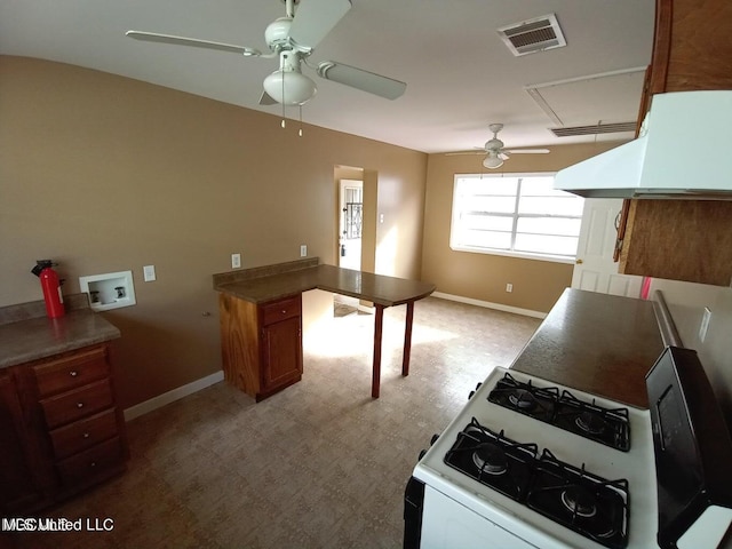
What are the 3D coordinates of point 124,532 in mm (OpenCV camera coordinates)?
(-1212, 1293, 1633)

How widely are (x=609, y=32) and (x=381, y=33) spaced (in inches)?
40.3

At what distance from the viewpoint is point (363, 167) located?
164 inches

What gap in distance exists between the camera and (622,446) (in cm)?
100

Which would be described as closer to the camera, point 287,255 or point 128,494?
point 128,494

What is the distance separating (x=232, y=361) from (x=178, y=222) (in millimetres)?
1244

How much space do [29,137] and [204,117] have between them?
3.47 feet

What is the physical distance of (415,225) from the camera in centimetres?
551

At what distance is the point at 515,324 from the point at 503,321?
5.9 inches

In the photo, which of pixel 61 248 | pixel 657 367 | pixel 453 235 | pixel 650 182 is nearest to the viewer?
pixel 650 182

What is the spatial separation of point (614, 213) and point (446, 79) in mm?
3012

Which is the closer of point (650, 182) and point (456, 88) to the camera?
point (650, 182)

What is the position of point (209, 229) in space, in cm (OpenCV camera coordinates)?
(-130, -38, 272)

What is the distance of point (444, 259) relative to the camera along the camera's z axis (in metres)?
5.60

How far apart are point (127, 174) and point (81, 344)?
1181mm

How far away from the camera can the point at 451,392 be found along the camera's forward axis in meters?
2.91

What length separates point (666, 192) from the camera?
29.9 inches

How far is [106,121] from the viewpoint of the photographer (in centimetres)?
209

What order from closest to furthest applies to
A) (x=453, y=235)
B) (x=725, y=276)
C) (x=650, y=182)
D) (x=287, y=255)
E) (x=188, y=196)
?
(x=650, y=182) < (x=725, y=276) < (x=188, y=196) < (x=287, y=255) < (x=453, y=235)

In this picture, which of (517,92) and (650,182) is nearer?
(650,182)

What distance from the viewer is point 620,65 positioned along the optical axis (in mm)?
1811

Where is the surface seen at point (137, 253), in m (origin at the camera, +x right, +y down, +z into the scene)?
(-1.63, -0.15, 2.33)

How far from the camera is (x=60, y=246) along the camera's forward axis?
6.55 ft
